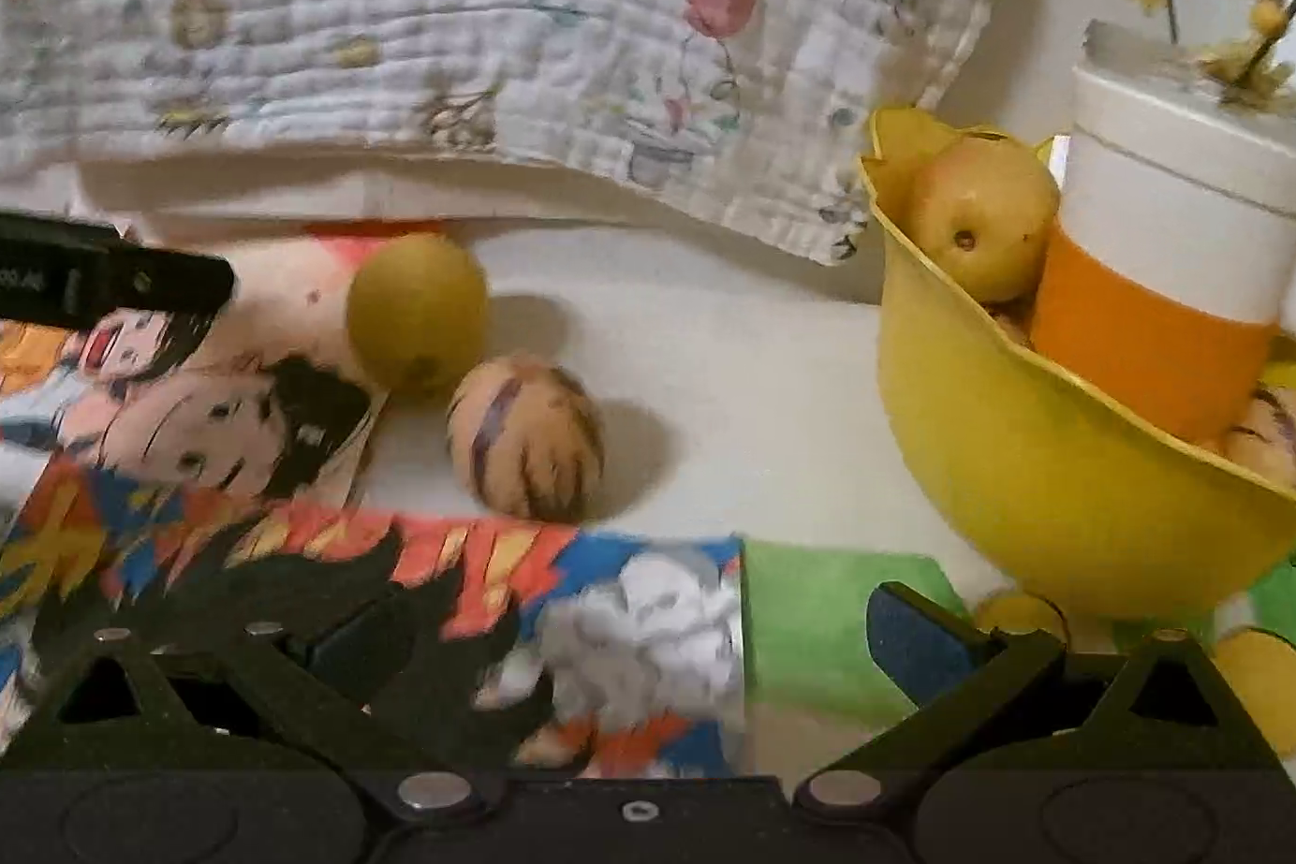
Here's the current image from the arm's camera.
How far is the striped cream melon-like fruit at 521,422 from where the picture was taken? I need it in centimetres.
19.2 cm.
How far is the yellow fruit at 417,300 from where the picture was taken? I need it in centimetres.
22.7 cm.
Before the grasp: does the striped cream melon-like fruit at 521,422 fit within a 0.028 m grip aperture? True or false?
False.
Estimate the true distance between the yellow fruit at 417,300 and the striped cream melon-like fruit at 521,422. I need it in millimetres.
69 mm.
